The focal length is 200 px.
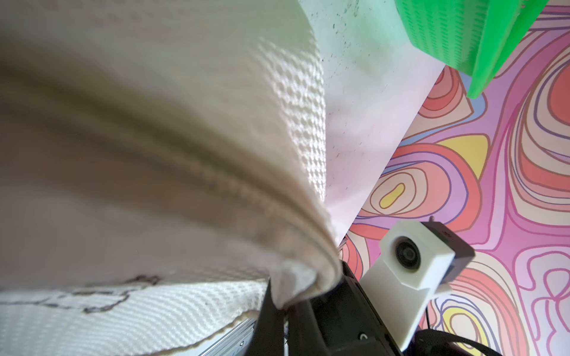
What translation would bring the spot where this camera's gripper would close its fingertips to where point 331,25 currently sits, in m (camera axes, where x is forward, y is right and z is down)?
(0.060, 0.035, -0.160)

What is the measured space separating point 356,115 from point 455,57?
0.107 meters

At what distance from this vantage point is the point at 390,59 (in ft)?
0.823

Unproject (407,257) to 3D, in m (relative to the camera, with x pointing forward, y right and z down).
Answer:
(0.135, 0.082, 0.052)

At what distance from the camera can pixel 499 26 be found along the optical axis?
0.098 meters

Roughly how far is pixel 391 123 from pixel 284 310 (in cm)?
39.6

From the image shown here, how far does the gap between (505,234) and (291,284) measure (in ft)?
2.033

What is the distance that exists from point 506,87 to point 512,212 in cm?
25.9

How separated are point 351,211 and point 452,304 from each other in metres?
0.351

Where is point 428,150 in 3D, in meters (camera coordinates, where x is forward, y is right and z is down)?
(0.537, 0.385, -0.061)

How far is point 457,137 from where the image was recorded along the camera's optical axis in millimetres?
496

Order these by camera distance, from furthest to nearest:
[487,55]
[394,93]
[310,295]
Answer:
1. [394,93]
2. [487,55]
3. [310,295]

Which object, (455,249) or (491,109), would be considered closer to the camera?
(455,249)

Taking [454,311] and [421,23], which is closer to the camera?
[421,23]

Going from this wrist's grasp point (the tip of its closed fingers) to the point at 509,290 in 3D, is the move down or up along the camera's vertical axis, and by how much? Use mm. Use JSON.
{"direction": "down", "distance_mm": 195}

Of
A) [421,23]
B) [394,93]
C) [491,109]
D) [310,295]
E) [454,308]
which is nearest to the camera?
[310,295]

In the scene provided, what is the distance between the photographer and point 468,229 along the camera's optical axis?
19.37 inches

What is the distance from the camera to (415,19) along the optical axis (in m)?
0.182

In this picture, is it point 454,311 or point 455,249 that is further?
point 454,311

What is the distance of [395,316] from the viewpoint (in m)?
0.150

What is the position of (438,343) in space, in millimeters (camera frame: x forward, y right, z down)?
(182, 140, 145)

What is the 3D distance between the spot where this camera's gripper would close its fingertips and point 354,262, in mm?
694

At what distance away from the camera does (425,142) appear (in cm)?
54.1

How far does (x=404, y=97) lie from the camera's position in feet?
1.186

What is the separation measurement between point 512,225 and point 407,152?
264 millimetres

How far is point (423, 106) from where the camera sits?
1.765ft
